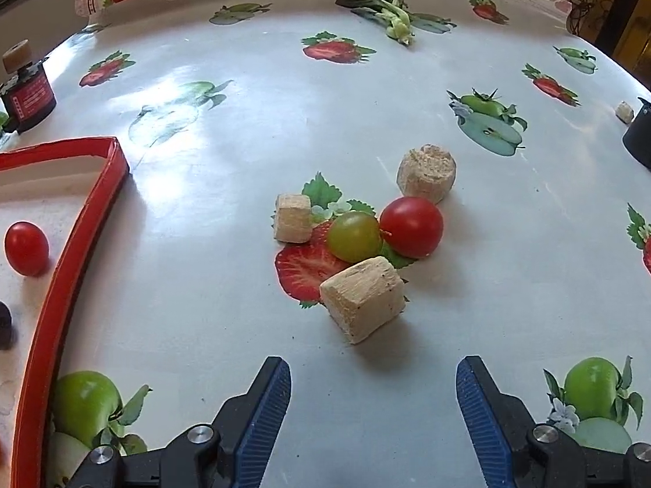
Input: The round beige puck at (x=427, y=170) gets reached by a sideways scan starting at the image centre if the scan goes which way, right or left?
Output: right
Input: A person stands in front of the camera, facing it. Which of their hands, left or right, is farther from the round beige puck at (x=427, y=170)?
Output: right
